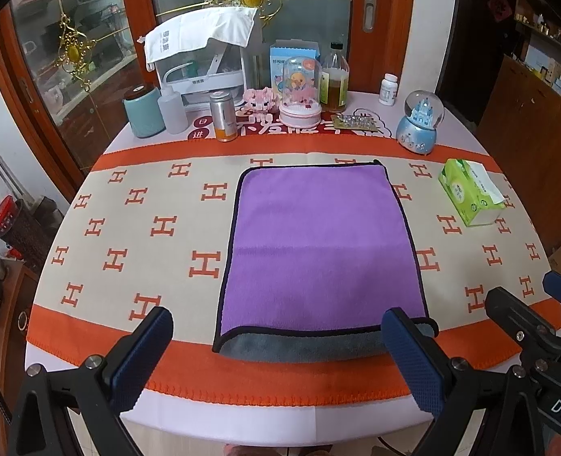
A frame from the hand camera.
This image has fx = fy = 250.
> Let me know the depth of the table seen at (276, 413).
Approx. 0.236m.
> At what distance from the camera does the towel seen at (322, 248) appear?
Approx. 0.367m.
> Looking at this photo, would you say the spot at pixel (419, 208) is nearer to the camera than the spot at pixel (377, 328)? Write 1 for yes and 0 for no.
0
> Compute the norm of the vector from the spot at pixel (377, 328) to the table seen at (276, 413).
Approx. 0.163m.
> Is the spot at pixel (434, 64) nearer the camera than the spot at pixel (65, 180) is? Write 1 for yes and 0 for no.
1
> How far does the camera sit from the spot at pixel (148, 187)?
Approx. 0.463m.
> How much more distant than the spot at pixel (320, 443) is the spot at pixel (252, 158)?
Approx. 0.289m.
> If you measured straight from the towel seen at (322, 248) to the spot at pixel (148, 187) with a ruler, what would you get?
Approx. 0.368m.
